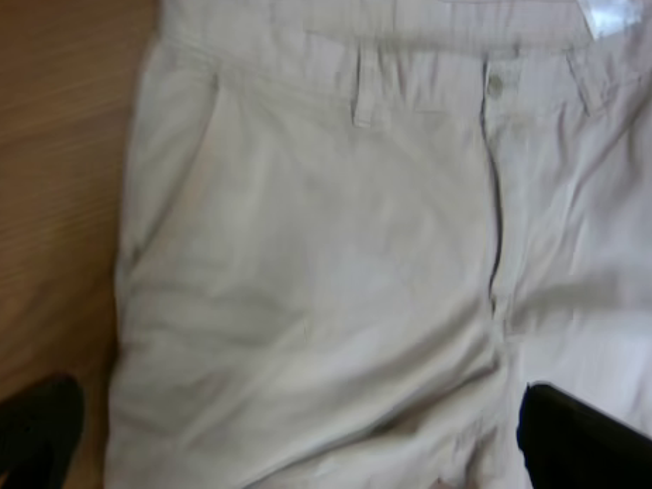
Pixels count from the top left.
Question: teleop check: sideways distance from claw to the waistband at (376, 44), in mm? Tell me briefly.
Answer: 51 millimeters right.

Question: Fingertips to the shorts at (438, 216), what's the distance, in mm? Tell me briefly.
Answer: Close to 268 millimeters.

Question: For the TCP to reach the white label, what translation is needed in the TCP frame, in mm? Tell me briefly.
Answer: It's 245 millimeters right, 75 millimeters up and 335 millimeters forward.

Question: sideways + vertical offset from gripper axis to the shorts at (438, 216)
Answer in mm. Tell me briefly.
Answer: Go 99 millimeters right and 63 millimeters down.

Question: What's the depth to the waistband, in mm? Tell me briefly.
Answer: Looks like 324 millimeters.

